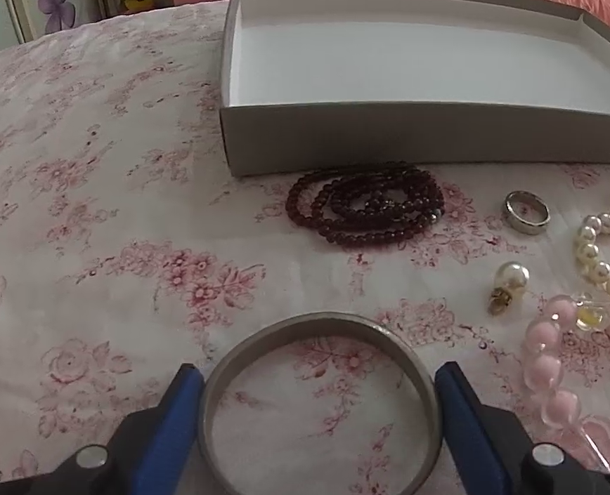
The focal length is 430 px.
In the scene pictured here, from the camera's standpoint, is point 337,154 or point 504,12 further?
point 504,12

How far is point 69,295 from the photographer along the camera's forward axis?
0.145 metres

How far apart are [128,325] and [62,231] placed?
0.208 ft

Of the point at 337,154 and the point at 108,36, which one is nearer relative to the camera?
the point at 337,154

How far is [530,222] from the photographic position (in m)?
0.167

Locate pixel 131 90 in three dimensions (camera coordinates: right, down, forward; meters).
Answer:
(-0.109, -0.098, 0.243)

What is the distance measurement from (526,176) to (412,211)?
69 mm

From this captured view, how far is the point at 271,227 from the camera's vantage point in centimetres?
16.5

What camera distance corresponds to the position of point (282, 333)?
0.132 meters

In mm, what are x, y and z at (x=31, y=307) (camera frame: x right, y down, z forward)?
(-106, 22, 141)

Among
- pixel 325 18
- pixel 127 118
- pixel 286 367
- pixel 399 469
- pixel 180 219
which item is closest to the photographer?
pixel 399 469

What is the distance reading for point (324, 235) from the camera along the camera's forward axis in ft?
0.526

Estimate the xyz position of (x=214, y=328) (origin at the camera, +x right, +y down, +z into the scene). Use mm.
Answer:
(-29, 26, 137)

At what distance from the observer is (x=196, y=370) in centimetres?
11.4

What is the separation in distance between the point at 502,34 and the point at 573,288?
0.260m

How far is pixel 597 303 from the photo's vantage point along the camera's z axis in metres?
0.130

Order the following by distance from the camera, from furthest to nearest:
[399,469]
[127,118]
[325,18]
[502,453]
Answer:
1. [325,18]
2. [127,118]
3. [399,469]
4. [502,453]

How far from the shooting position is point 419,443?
0.111 m

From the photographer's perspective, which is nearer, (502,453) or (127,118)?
(502,453)

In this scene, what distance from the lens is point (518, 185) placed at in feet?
0.598

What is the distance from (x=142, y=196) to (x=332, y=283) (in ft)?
0.303

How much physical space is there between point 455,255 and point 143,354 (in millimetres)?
117

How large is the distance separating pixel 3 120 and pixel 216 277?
222mm
